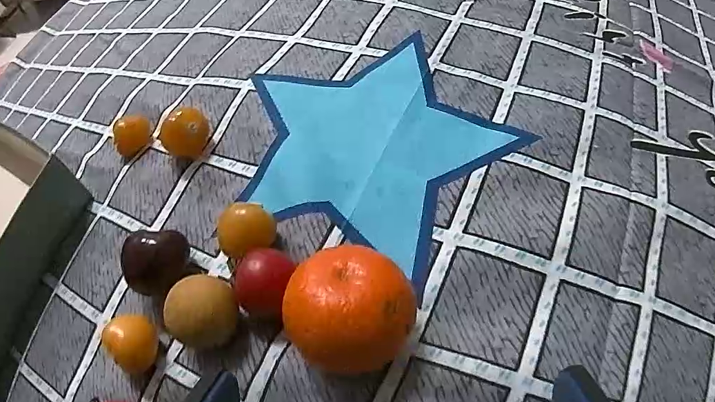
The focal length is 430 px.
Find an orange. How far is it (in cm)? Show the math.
Location: (349, 309)
Opposite edges: (289, 278), (406, 341)
Size in pixels = √((406 − 289)² + (341 − 278)²) = 133 px
Actual size ≈ 3.8 cm
Distance from the camera = focal length × actual size / size in pixels = 430 × 3.8 / 133 = 12.3 cm
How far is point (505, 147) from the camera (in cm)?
16.7
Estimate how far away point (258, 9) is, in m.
0.223
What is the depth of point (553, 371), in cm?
13.0
